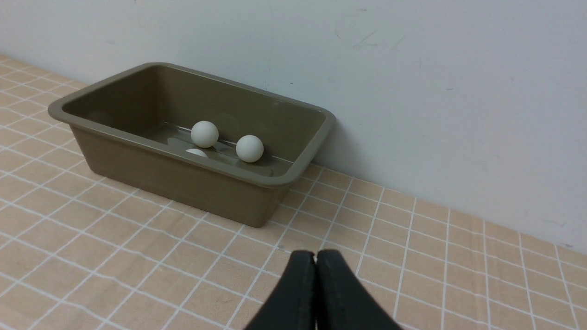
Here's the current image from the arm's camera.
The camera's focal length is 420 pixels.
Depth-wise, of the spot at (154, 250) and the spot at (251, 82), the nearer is the spot at (154, 250).
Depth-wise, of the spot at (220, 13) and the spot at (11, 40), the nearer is the spot at (220, 13).
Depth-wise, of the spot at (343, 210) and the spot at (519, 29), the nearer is the spot at (519, 29).
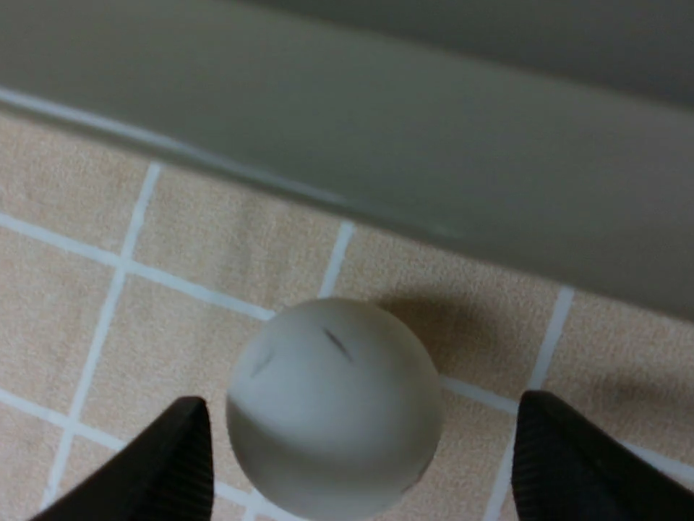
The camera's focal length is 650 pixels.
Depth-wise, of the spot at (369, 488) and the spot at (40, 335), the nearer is the spot at (369, 488).
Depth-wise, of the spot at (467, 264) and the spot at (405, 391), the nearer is the spot at (405, 391).
